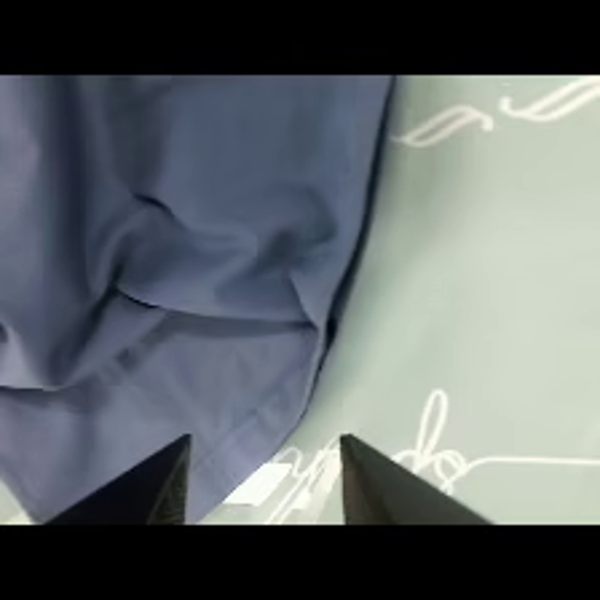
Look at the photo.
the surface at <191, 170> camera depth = 23.2 cm
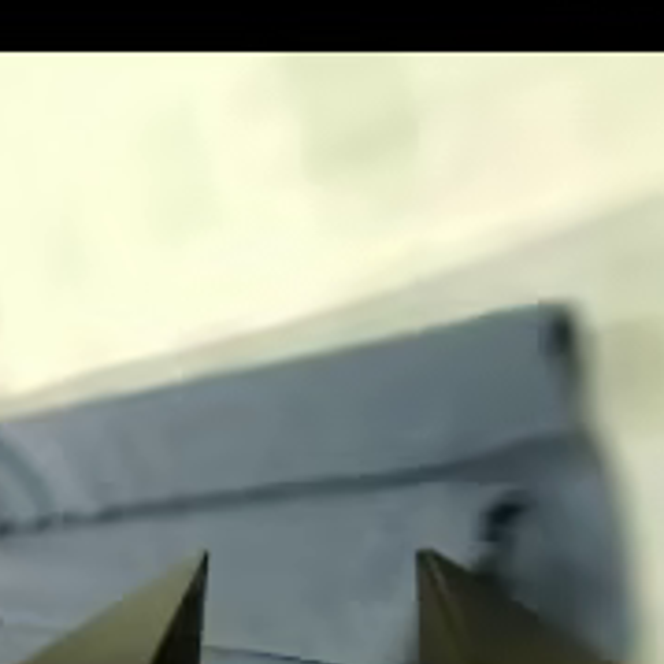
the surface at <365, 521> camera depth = 25.8 cm
